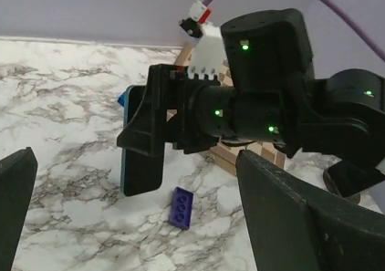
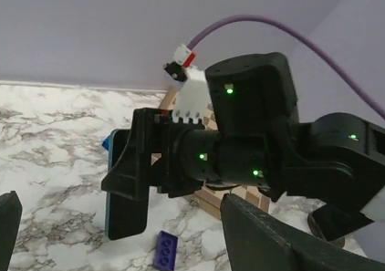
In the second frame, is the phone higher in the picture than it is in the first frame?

no

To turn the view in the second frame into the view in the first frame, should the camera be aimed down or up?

down

